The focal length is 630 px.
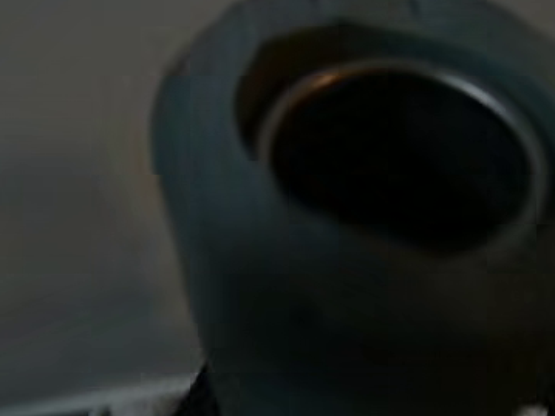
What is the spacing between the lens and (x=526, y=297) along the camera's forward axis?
0.044 meters

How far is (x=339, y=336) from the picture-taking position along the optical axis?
0.151ft

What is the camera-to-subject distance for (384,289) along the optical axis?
4.6 centimetres

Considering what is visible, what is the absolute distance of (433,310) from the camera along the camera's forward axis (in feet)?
0.146

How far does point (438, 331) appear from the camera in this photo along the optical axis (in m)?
0.044

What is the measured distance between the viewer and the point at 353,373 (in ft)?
0.156

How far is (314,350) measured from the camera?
0.047 meters

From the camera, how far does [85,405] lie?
71.7 centimetres

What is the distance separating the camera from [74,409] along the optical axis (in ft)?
2.367
